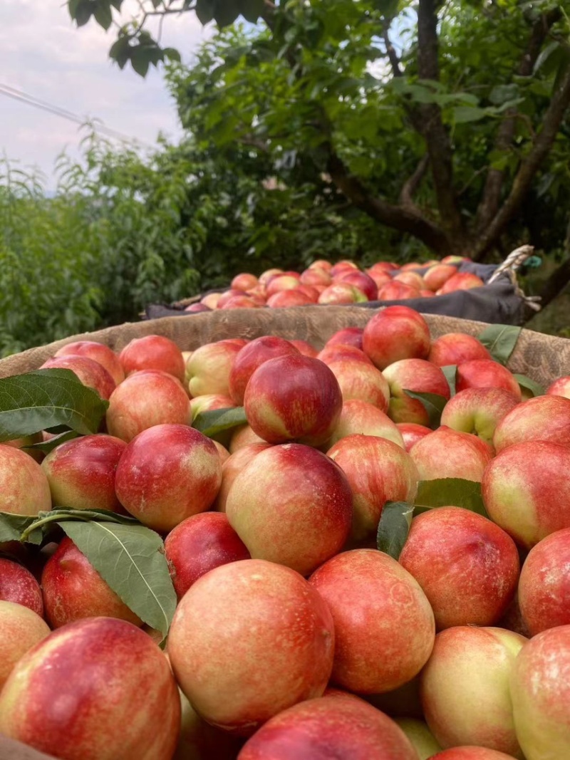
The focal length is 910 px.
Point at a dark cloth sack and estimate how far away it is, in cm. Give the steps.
Pixel: (453, 304)
Endpoints: (146, 310), (523, 295)
Span in the image = sqrt((523 - 146)^2 + (310 - 295)^2) = 377 px
Real span: about 44.2 cm
Distance from the camera = focal length * real span / span in the image = 910 * 44.2 / 377 = 106.7 cm
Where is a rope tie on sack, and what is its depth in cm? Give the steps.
Pixel: (511, 274)
Endpoints: (511, 251), (533, 310)
Span in the image = sqrt((533 - 511)^2 + (310 - 251)^2) = 63 px
Real span: about 7.8 cm
Distance from the camera = focal length * real span / span in the image = 910 * 7.8 / 63 = 112.7 cm
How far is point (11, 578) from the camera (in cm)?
61.5
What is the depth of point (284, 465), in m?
0.628
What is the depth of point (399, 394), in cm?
81.8
